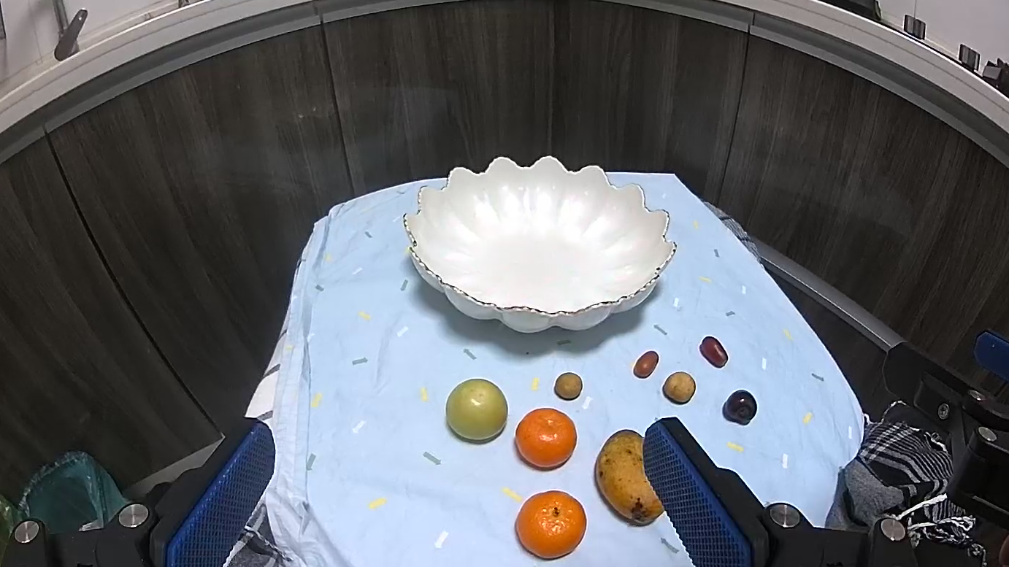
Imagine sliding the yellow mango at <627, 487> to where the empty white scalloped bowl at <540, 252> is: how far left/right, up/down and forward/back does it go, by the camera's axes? 1.9 centimetres left, 17.9 centimetres up, 24.5 centimetres forward
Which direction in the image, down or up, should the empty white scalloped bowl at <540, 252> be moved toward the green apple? down
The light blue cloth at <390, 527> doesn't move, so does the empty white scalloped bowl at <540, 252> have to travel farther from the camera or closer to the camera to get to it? closer
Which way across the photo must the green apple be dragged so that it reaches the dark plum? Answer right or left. right
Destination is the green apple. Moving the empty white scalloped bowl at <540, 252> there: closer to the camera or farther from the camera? closer
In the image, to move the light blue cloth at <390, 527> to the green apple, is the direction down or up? up
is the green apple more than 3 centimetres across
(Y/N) Y
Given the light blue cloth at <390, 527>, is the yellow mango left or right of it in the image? right
